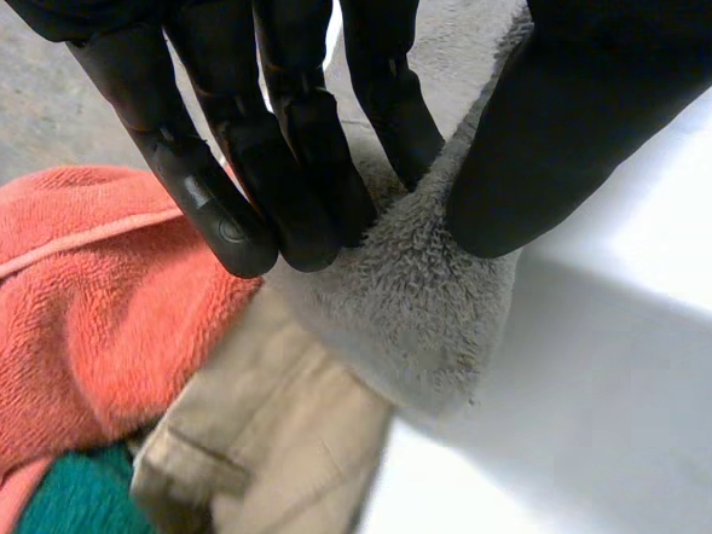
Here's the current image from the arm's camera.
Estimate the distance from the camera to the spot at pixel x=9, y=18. Approx. 466 mm
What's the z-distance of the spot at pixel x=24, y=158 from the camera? Approx. 502 mm
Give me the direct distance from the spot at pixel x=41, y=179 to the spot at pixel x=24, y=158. Approx. 312 mm
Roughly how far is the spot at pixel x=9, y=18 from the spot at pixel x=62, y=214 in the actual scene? Approx. 389 mm
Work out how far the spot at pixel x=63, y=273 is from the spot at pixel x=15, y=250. Approx. 27 mm
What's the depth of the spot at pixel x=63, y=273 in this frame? Approx. 201 mm
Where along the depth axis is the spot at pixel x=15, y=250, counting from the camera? Approx. 206 mm
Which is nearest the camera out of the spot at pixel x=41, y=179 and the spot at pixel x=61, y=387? The spot at pixel x=61, y=387
